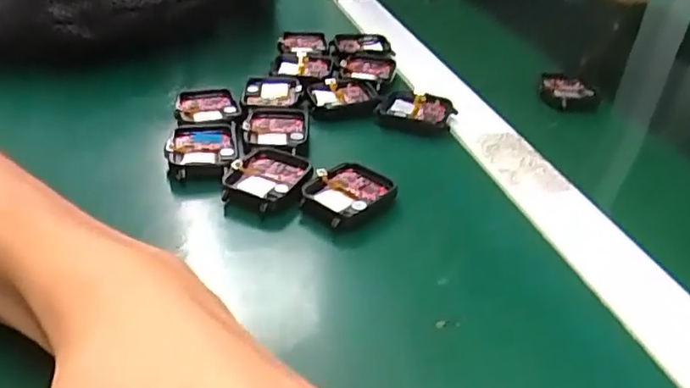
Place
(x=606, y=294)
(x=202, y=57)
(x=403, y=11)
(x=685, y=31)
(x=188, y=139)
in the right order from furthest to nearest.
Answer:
(x=685, y=31) > (x=403, y=11) > (x=202, y=57) > (x=188, y=139) > (x=606, y=294)

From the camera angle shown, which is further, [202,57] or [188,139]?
[202,57]

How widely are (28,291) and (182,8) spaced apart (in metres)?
0.293

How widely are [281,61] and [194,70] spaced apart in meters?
0.106

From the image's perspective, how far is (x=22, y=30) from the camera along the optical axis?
1.344 feet

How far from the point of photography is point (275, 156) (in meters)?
0.332

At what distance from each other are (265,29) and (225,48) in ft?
0.183

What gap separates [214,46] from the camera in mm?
494

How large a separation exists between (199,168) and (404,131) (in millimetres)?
127

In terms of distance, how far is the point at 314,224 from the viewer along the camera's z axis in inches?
11.73

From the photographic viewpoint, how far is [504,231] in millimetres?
300

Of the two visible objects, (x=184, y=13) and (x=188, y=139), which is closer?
(x=188, y=139)

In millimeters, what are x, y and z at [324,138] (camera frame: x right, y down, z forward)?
(-13, -34, 372)

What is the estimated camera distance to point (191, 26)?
0.460m

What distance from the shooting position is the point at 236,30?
48.6cm

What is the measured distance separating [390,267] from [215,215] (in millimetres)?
93

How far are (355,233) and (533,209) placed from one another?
0.323 ft

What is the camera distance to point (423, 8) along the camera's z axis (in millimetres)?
651

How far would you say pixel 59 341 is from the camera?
0.173 m

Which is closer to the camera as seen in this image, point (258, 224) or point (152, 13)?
point (258, 224)

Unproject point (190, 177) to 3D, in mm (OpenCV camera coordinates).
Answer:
(-82, -9, 327)

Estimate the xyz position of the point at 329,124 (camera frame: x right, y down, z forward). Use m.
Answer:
(-0.010, -0.044, 0.384)

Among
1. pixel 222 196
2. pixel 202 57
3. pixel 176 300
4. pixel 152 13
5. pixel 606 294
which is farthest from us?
pixel 202 57
